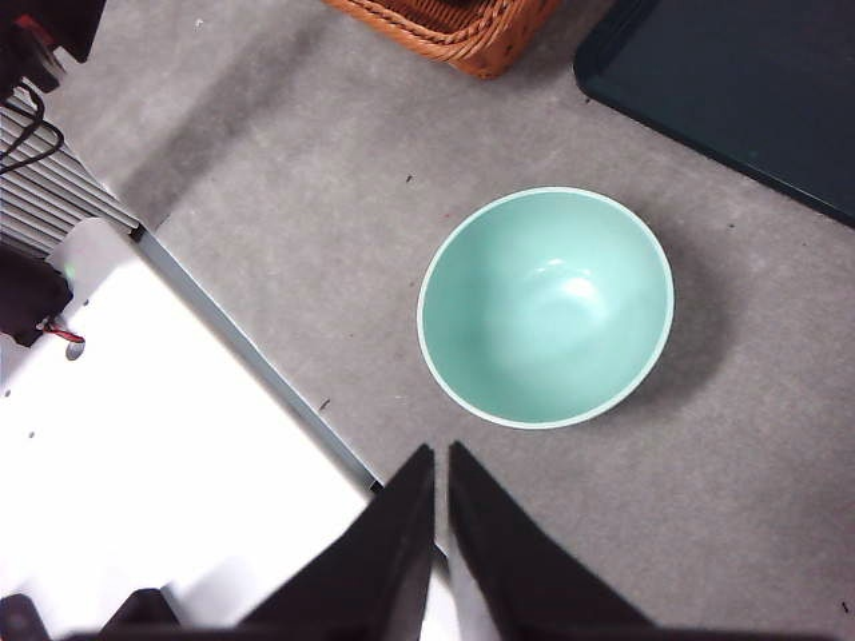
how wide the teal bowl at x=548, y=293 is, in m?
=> roughly 0.122 m
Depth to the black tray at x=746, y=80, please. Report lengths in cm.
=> roughly 33.4 cm
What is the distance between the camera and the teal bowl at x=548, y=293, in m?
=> roughly 0.334 m
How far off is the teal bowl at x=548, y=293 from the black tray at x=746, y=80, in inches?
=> roughly 6.3 in
